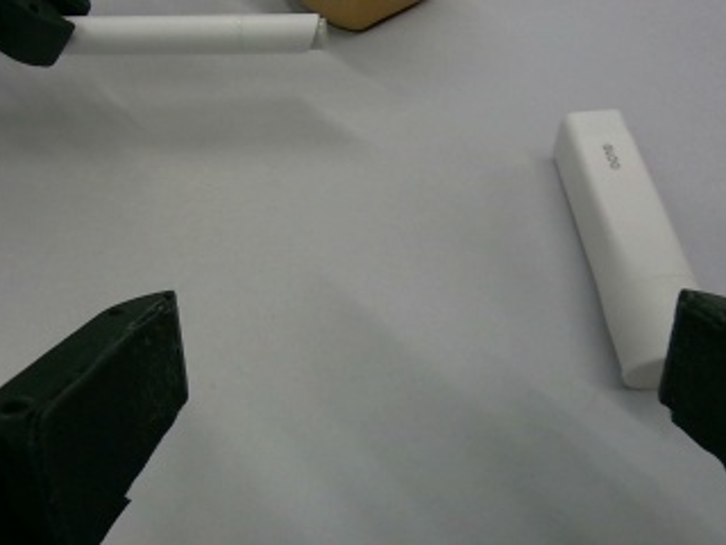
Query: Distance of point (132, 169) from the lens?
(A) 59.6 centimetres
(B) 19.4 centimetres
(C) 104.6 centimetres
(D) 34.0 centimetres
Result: (B) 19.4 centimetres
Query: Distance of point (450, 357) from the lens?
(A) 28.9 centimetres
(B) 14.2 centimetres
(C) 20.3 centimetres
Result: (B) 14.2 centimetres
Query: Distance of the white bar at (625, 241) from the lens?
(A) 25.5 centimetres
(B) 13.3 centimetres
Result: (B) 13.3 centimetres
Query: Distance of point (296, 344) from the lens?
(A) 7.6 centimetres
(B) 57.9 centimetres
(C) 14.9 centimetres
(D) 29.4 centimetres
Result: (C) 14.9 centimetres
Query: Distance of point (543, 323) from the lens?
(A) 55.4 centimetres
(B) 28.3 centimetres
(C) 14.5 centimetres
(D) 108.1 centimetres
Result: (C) 14.5 centimetres
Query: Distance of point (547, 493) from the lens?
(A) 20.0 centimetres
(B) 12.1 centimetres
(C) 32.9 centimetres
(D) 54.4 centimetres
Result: (B) 12.1 centimetres
